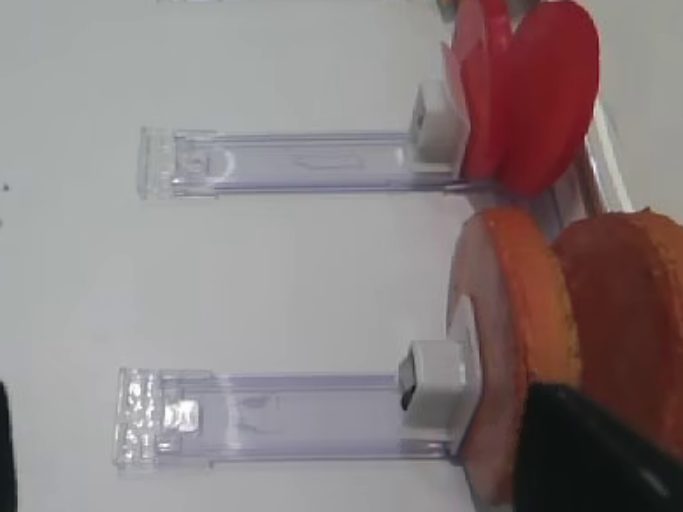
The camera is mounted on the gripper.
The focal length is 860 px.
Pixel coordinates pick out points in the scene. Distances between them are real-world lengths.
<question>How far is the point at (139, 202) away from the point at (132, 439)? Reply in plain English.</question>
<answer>It's about 114 millimetres.</answer>
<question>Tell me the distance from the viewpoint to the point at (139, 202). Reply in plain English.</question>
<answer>Depth: 391 millimetres.</answer>
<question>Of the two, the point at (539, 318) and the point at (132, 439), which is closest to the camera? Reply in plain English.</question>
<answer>The point at (539, 318), I think.</answer>
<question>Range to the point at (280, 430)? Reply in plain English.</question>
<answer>The point at (280, 430) sits about 334 millimetres away.</answer>
